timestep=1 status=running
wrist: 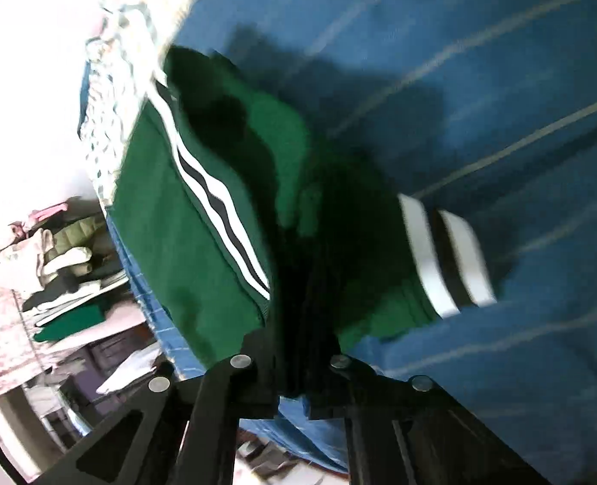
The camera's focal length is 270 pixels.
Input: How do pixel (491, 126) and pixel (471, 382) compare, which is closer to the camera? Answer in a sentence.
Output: Of pixel (491, 126) and pixel (471, 382), the camera is closer to pixel (491, 126).
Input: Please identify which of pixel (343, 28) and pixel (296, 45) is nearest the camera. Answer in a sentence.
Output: Between pixel (343, 28) and pixel (296, 45), the lens is nearest to pixel (343, 28).
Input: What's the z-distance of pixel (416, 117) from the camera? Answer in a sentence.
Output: In this image, the depth of pixel (416, 117) is roughly 12.2 cm.
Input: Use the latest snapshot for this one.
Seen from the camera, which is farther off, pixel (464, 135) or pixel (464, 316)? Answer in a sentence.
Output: Ranking pixel (464, 135) and pixel (464, 316) by depth, the farther comes out as pixel (464, 316).
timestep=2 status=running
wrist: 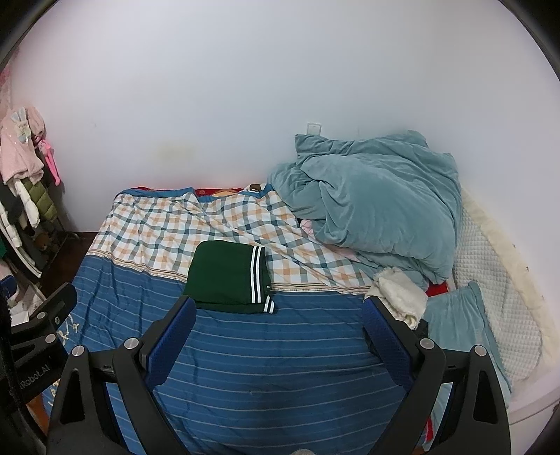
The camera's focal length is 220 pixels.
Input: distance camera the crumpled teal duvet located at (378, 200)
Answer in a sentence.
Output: The range from the camera to the crumpled teal duvet located at (378, 200) is 93.0 cm.
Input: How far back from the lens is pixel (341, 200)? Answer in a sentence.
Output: Relative to the camera, pixel (341, 200) sits at a depth of 96.4 cm.
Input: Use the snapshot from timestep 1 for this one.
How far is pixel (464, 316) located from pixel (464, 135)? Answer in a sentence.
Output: Taking depth into account, pixel (464, 316) and pixel (464, 135) are 10.7 cm apart.
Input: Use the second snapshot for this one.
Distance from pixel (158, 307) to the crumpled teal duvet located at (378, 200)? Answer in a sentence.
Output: The distance from the crumpled teal duvet located at (378, 200) to pixel (158, 307) is 112.1 cm.
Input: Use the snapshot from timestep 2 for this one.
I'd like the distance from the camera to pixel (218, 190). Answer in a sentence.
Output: The depth at pixel (218, 190) is 144.9 cm.
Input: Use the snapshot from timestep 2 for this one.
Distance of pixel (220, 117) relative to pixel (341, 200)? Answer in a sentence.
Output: As the crow flies, pixel (341, 200) to pixel (220, 117) is 86.2 cm.
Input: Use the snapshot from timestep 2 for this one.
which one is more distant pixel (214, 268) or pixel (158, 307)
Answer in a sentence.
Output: Of the two, pixel (214, 268) and pixel (158, 307), the farther is pixel (214, 268).
